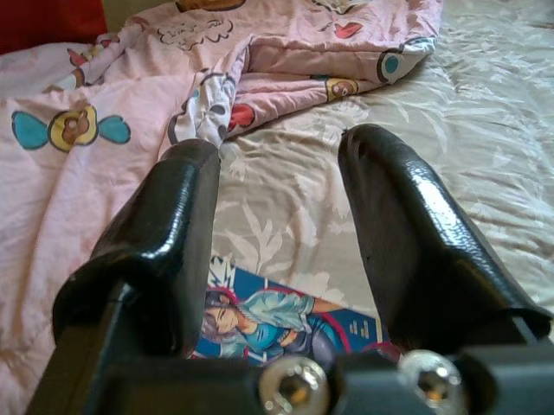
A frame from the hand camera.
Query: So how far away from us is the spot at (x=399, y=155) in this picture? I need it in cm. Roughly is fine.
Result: ~7 centimetres.
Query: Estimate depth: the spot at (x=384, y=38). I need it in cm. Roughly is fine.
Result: ~71 centimetres.
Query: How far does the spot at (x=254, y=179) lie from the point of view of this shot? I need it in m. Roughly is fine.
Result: ~0.47 metres.
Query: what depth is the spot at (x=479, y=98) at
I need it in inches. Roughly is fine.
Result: ~25 inches.
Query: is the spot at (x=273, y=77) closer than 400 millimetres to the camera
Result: No.
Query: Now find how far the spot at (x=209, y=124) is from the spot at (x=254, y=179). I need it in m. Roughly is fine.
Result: ~0.10 metres.
